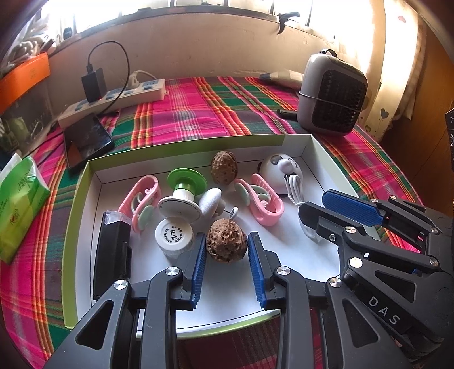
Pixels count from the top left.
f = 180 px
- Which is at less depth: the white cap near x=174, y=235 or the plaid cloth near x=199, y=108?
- The white cap
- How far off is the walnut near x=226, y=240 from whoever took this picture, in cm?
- 10 cm
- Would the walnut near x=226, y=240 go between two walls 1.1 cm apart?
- No
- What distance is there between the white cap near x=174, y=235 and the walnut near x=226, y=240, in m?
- 0.04 m
